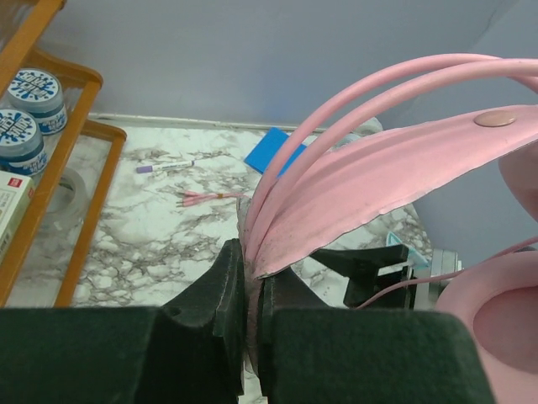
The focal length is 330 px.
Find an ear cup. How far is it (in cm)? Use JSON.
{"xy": [493, 295], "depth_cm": 19.3}
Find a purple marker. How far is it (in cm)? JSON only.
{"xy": [169, 166], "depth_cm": 72.5}
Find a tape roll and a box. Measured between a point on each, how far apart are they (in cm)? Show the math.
Tape roll: pixel (68, 205), depth ≈ 54.8 cm
Box: pixel (18, 187), depth ≈ 41.3 cm
Difference in the image plane ≈ 3.0 cm
Depth difference = 54.8 - 41.3 = 13.5 cm
Total distance = sqrt(difference in the image plane^2 + depth difference^2) = sqrt(3.0^2 + 13.5^2) = 13.8 cm
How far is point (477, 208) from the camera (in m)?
0.831
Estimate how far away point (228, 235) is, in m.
0.700
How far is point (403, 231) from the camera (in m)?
0.900
